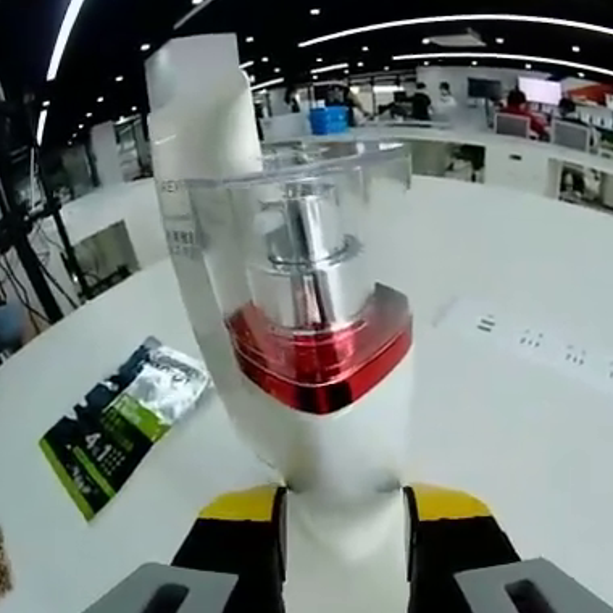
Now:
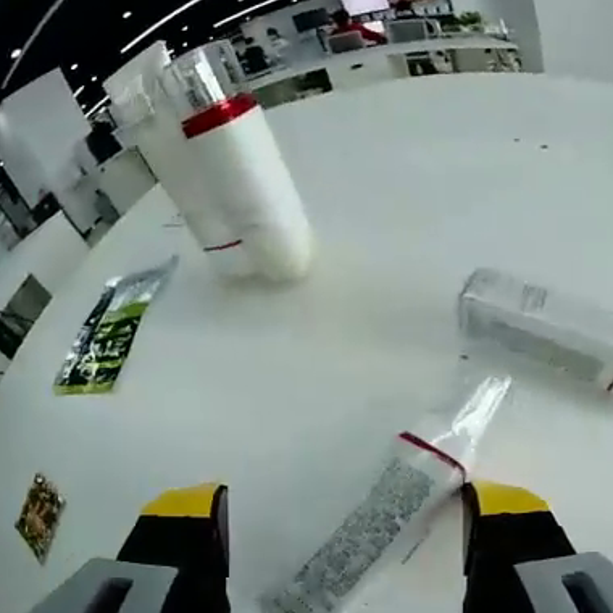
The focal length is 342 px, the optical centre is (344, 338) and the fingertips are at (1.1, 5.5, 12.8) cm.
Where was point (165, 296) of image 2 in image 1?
[189, 430]
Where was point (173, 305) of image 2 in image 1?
[188, 454]
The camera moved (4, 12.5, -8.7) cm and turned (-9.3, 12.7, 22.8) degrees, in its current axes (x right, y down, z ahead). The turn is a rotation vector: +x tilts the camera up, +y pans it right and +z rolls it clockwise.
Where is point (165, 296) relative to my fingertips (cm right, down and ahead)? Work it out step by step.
Same point in image 1: (189, 430)
Lens distortion: too large to triangulate
Estimated depth: about 29.8 cm
Right of the camera: about -17.4 cm
Down from the camera: about -4.1 cm
From the fingertips = (right, down, depth) - fingertips = (-17.4, -4.1, 29.8) - (1.1, 5.5, 12.8) = (-18.5, -9.6, 17.0) cm
Between the fingers? no
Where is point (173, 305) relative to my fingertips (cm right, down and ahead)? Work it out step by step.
Same point in image 1: (188, 454)
Lens distortion: too large to triangulate
Estimated depth: about 28.2 cm
Right of the camera: about -15.5 cm
Down from the camera: about -3.0 cm
From the fingertips = (right, down, depth) - fingertips = (-15.5, -3.0, 28.2) - (1.1, 5.5, 12.8) = (-16.6, -8.5, 15.4) cm
Between the fingers? no
